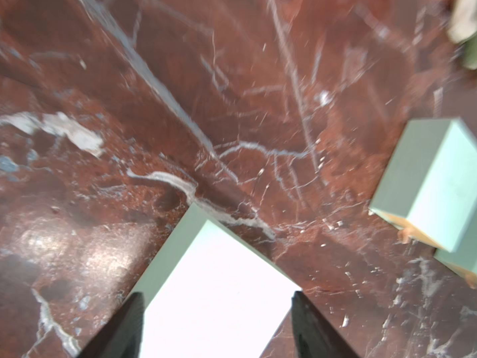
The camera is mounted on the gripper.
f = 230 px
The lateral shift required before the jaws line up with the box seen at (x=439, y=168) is twenty centimetres to the right.
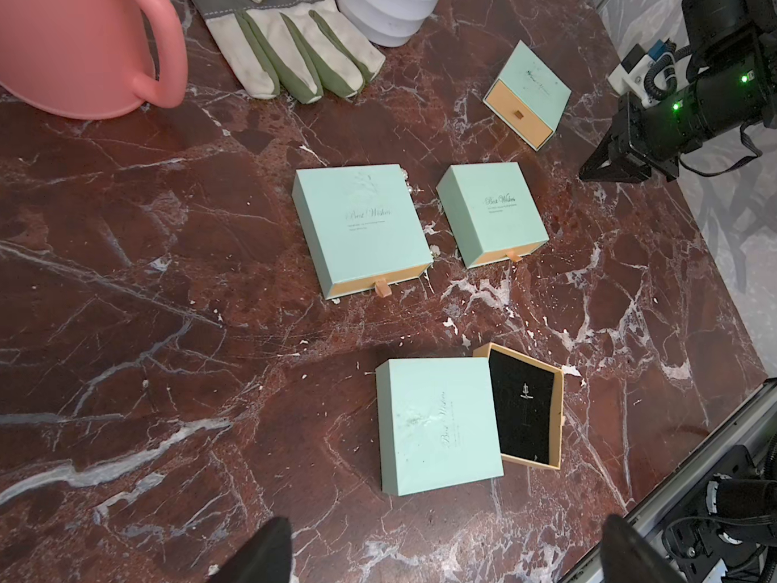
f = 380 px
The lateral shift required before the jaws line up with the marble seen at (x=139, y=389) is twenty centimetres to the left.
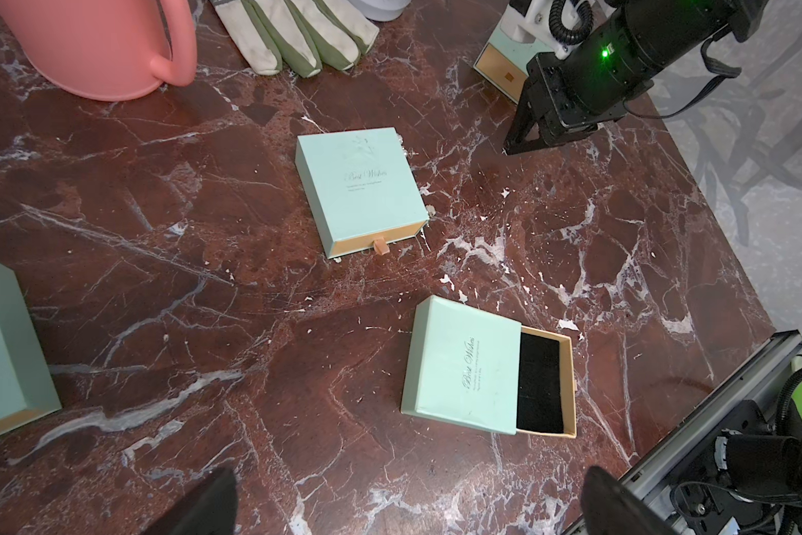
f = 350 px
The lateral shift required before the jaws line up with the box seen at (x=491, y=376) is seven centimetres to the right.
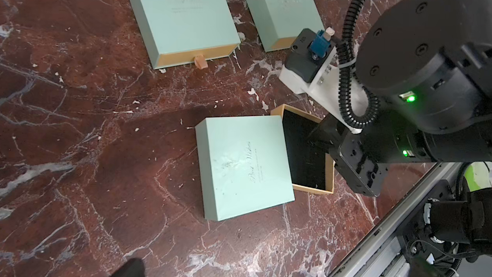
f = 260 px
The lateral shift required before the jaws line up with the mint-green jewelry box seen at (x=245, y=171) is three centimetres to the left.
